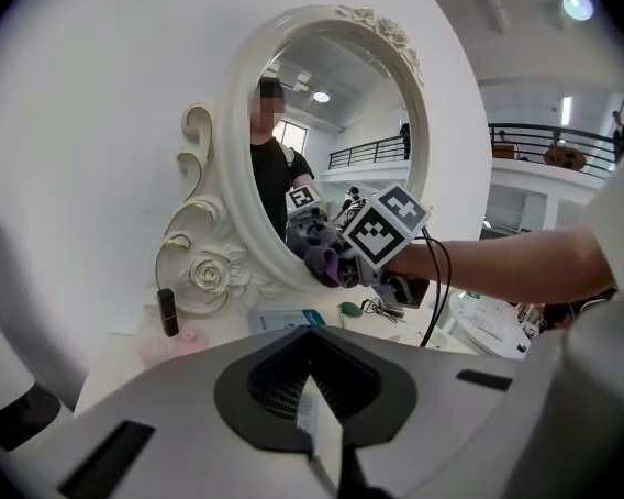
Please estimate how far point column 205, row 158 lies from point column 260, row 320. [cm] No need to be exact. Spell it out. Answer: twenty-seven centimetres
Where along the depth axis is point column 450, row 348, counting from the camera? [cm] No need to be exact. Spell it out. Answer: forty-one centimetres
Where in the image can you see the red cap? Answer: not visible
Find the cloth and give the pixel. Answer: column 321, row 257
